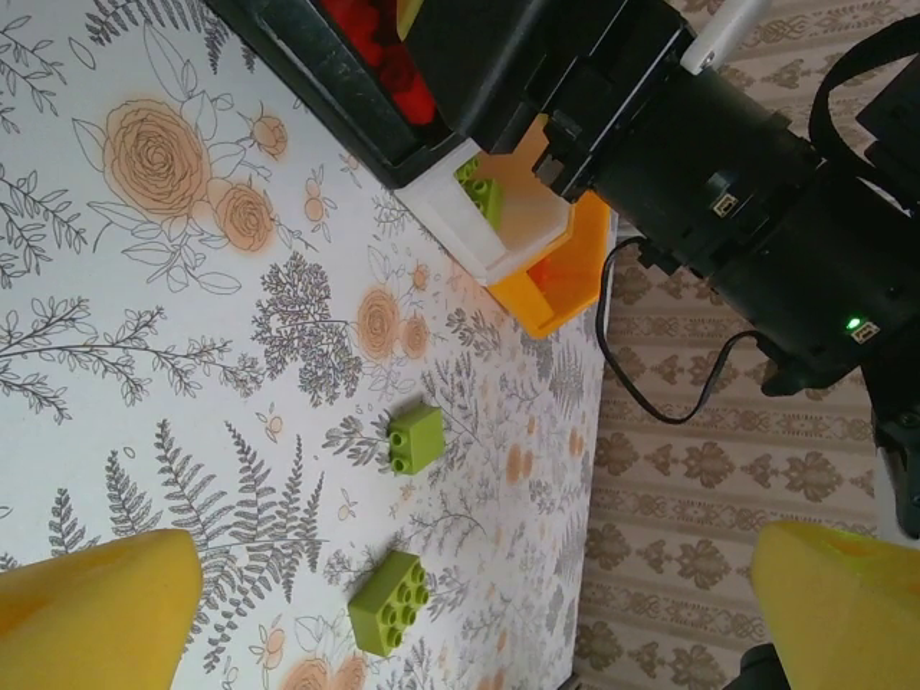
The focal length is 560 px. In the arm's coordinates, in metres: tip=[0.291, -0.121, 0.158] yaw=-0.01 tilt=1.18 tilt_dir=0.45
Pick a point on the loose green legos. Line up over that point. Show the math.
Loose green legos: pixel (416, 437)
Going straight down, the gripper lands at: (3, 469)
Gap right in the picture: about 0.202 m
Gap up in the picture: about -0.026 m (measured in the arm's xy plane; from this camera angle, the point appears above the landing spot)
Picture right, in the arm's axes = (cos(yaw), sin(yaw)) = (cos(-0.01), sin(-0.01)) = (1.000, -0.010)
Picture up, in the arm's axes = (-sin(yaw), cos(yaw)) = (0.010, 1.000)
Move = gap right * picture right + gap up * picture up = 0.202 * (1.000, -0.010) + (-0.026) * (0.010, 1.000) = (0.202, -0.028) m
New position = tip + move = (0.291, -0.121) + (0.202, -0.028) = (0.493, -0.149) m
Distance to move = sqrt(0.202^2 + (-0.028)^2) = 0.204 m
Already lined up (within 0.02 m)? 0.204 >= 0.02, so no
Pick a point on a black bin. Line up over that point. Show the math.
Black bin: pixel (360, 86)
Going straight down, the gripper lands at: (3, 469)
Gap right in the picture: about 0.110 m
Gap up in the picture: about 0.138 m
Picture right, in the arm's axes = (cos(yaw), sin(yaw)) = (cos(-0.01), sin(-0.01)) = (1.000, -0.010)
Picture up, in the arm's axes = (-sin(yaw), cos(yaw)) = (0.010, 1.000)
Move = gap right * picture right + gap up * picture up = 0.110 * (1.000, -0.010) + 0.138 * (0.010, 1.000) = (0.111, 0.137) m
New position = tip + move = (0.291, -0.121) + (0.111, 0.137) = (0.402, 0.016) m
Distance to move = sqrt(0.111^2 + 0.137^2) = 0.176 m
Already lined up (within 0.02 m)? 0.176 >= 0.02, so no
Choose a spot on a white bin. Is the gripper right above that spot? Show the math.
White bin: pixel (503, 237)
Going straight down, the gripper lands at: (3, 469)
Gap right in the picture: about 0.268 m
Gap up in the picture: about 0.098 m
Picture right, in the arm's axes = (cos(yaw), sin(yaw)) = (cos(-0.01), sin(-0.01)) = (1.000, -0.010)
Picture up, in the arm's axes = (-sin(yaw), cos(yaw)) = (0.010, 1.000)
Move = gap right * picture right + gap up * picture up = 0.268 * (1.000, -0.010) + 0.098 * (0.010, 1.000) = (0.269, 0.095) m
New position = tip + move = (0.291, -0.121) + (0.269, 0.095) = (0.560, -0.026) m
Distance to move = sqrt(0.269^2 + 0.095^2) = 0.285 m
Lined up (within 0.02 m)? 0.285 >= 0.02, so no
